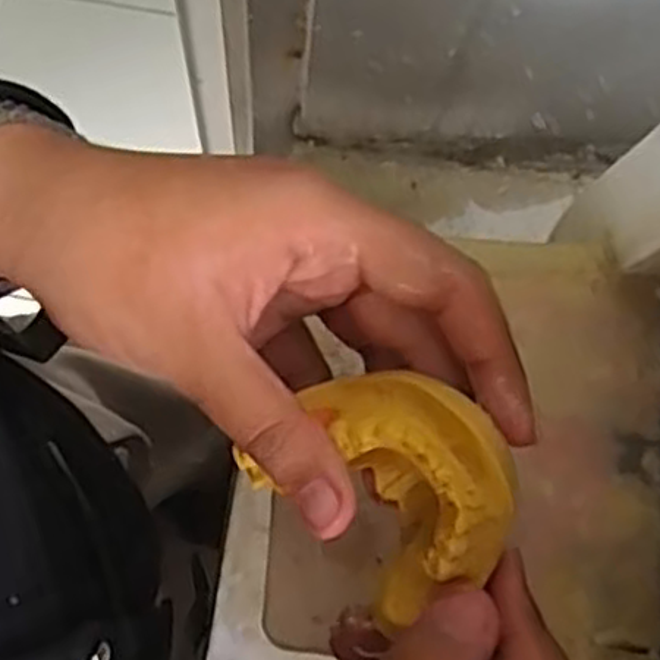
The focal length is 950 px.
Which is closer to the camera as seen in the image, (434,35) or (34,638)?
(34,638)

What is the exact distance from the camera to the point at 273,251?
21.9cm

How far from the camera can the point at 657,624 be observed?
11.34 inches

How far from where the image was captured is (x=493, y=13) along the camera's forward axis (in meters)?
0.34

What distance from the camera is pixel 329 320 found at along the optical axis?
0.846 feet

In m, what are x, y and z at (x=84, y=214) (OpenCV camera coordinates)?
(-0.058, -0.027, 0.219)

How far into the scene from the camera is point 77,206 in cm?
22.0

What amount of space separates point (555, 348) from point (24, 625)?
0.17 meters

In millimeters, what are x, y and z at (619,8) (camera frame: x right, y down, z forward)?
(103, -114, 338)

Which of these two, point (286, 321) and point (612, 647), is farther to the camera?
point (612, 647)

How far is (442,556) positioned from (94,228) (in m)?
0.11

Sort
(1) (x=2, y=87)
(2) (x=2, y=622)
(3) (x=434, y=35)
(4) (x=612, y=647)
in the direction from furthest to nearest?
(3) (x=434, y=35), (4) (x=612, y=647), (1) (x=2, y=87), (2) (x=2, y=622)

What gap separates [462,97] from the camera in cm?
42.4

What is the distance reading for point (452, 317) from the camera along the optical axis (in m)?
0.23

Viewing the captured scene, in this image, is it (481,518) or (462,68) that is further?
(462,68)

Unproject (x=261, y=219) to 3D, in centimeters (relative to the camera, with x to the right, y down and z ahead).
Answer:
(-1.6, -2.6, 21.9)

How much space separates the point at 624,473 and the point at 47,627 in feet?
0.56

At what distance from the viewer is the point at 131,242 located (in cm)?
21.7

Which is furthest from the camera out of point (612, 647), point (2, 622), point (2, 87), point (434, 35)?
point (434, 35)

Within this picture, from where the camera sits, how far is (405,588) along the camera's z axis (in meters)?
0.23

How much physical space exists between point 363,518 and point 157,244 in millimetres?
115

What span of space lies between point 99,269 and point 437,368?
0.282ft
